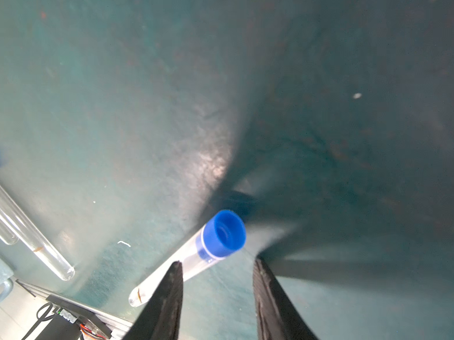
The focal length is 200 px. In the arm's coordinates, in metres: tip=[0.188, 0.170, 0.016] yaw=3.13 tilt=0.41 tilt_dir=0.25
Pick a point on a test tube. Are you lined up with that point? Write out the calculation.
Test tube: pixel (12, 220)
Spot straight below the gripper: (223, 254)
Gap right in the picture ~ -0.218 m
Gap up in the picture ~ -0.058 m, ignoring height (the point only appears above the landing spot because of the viewpoint)
Picture right, in the arm's axes = (cos(yaw), sin(yaw)) = (cos(3.13), sin(3.13)) = (-1.000, 0.012)
Picture up, in the arm's axes = (-sin(yaw), cos(yaw)) = (-0.012, -1.000)
Move = gap right * picture right + gap up * picture up = -0.218 * (-1.000, 0.012) + (-0.058) * (-0.012, -1.000) = (0.219, 0.055) m
Goal = tip + move = (0.188, 0.170) + (0.219, 0.055) = (0.407, 0.225) m
Length of the move = sqrt(0.219**2 + 0.055**2) = 0.226 m
Lined up (within 0.02 m)? 0.226 >= 0.02, so no
